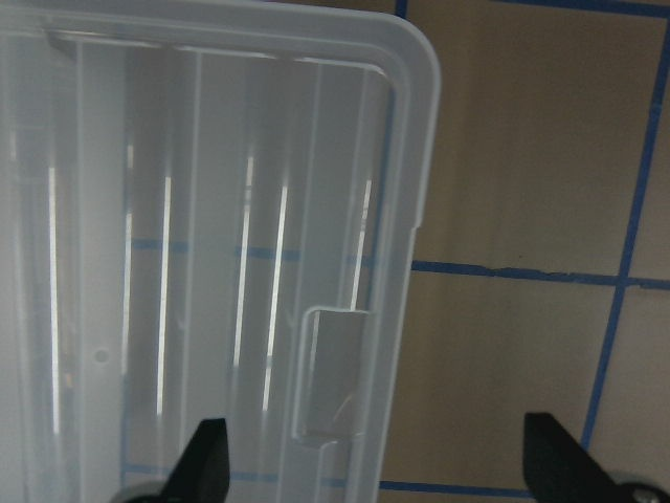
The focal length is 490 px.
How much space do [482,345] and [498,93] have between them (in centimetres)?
23.5

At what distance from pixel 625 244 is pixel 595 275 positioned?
0.039 m

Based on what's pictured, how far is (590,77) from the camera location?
0.422 meters

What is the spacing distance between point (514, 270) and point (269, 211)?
236 mm

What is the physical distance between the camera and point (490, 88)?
0.424 m

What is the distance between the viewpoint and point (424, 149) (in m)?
0.241

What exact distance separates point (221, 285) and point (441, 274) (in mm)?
208

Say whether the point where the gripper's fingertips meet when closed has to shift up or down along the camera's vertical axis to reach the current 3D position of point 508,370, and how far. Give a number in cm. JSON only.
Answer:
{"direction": "down", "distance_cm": 6.0}

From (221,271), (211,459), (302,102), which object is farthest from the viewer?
(221,271)

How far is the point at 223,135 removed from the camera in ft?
1.411

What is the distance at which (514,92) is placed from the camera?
0.424 meters

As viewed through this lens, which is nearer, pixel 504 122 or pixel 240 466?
pixel 504 122

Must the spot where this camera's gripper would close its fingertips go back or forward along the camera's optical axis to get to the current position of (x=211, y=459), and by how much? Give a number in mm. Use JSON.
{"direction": "back", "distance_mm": 33}

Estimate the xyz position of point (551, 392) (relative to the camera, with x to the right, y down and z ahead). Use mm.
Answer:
(214, 141, 488)

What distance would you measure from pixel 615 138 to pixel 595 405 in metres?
0.263

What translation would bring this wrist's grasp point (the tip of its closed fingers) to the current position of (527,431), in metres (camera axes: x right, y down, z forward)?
(0.044, -0.005, -0.018)

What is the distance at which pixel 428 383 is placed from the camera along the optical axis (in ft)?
1.588

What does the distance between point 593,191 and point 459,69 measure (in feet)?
0.543

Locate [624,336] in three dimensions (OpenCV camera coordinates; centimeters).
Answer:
(28.1, 8.3, 47.5)

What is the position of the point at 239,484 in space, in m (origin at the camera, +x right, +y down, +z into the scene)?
(-0.102, 0.243, 0.508)

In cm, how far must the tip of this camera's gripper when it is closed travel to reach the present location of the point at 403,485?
40.1

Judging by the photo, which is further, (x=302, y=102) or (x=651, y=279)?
(x=651, y=279)

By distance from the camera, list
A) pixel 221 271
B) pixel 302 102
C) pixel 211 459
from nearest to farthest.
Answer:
pixel 211 459 → pixel 302 102 → pixel 221 271

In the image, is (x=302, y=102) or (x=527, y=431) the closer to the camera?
(x=527, y=431)

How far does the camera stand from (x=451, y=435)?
1.632 feet

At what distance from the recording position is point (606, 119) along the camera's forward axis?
1.410 ft

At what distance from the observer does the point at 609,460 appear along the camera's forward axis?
0.506 m
